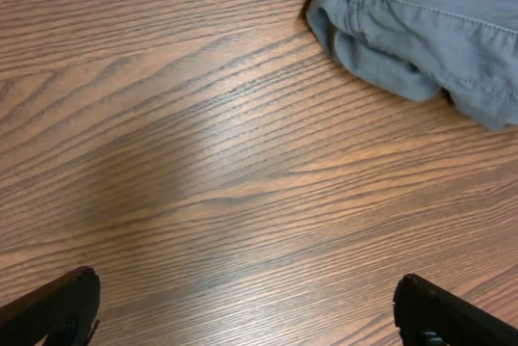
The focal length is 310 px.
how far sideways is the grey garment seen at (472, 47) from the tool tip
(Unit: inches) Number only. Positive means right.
6.8

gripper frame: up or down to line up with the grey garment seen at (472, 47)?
up

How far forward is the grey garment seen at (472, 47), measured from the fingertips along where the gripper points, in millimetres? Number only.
188

